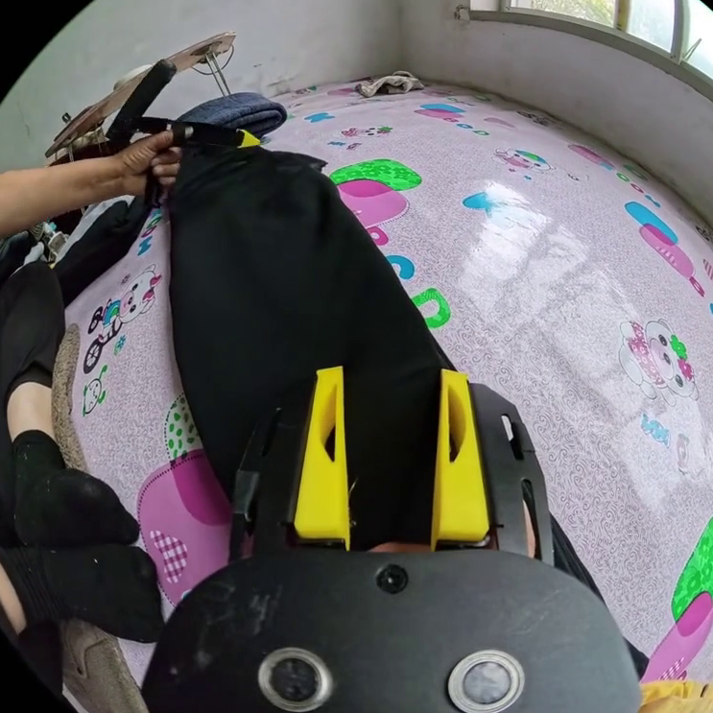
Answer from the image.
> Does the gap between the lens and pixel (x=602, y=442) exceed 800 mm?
no
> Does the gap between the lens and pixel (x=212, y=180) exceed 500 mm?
yes
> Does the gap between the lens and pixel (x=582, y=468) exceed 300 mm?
yes
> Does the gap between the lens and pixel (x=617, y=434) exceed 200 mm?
yes
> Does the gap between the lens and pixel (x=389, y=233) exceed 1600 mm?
no
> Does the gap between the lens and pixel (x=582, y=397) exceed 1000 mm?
no
